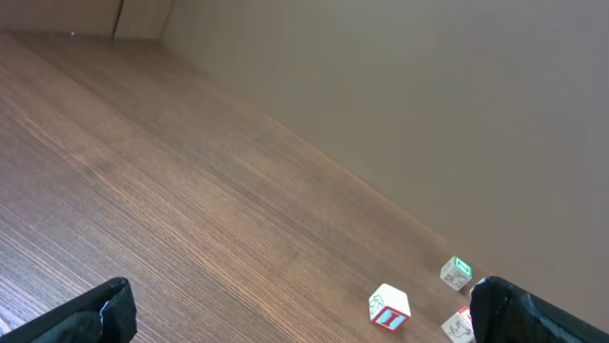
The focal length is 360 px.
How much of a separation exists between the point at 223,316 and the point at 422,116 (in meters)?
0.442

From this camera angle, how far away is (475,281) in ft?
1.797

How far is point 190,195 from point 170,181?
0.089ft

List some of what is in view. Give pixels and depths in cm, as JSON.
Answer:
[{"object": "red-marked cube", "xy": [389, 307], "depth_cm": 35.0}, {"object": "green-faced cube", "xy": [457, 270], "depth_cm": 48.9}]

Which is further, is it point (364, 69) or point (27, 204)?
point (364, 69)

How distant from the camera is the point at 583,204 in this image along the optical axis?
20.89 inches

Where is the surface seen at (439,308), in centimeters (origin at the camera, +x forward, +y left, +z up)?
(44.1, -17.0, -17.2)

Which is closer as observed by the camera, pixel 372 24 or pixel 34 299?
pixel 34 299

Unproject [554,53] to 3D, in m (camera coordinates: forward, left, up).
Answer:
(0.488, -0.352, 0.166)

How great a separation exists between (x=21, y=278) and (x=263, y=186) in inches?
10.65

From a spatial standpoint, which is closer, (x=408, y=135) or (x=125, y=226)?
(x=125, y=226)

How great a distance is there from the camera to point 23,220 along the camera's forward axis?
0.875 ft

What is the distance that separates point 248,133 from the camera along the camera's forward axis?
1.862 ft

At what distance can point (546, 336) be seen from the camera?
69 millimetres

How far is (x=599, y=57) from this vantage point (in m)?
0.471

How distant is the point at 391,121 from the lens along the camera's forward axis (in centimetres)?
59.8

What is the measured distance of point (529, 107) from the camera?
0.519 meters

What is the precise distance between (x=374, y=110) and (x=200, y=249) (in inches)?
15.38
